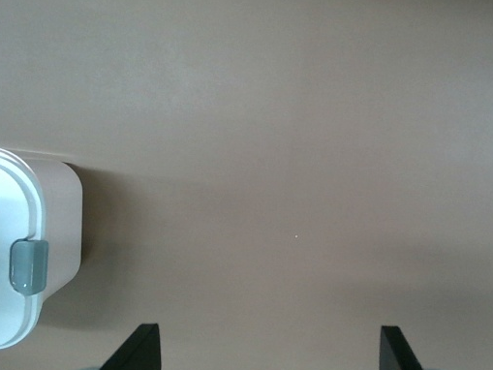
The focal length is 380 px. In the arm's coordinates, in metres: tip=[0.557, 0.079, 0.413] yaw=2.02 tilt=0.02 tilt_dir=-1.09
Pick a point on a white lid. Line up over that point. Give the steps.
White lid: pixel (15, 202)
Spot straight below the gripper: (293, 206)
Gap right in the image ~ -0.311 m
Gap up in the image ~ 0.030 m
Image right, in the arm's axes = (cos(yaw), sin(yaw)) = (cos(2.02), sin(2.02)) = (-0.434, 0.901)
Image up, in the arm's axes = (-sin(yaw), cos(yaw)) = (-0.901, -0.434)
Move = gap right * image right + gap up * image up = -0.311 * (-0.434, 0.901) + 0.030 * (-0.901, -0.434) = (0.108, -0.293) m
Target = tip + move = (0.557, 0.079) + (0.108, -0.293) = (0.665, -0.214) m
Distance to move = sqrt(0.108**2 + (-0.293)**2) = 0.312 m
Lined up already (within 0.02 m)? 0.312 >= 0.02, so no
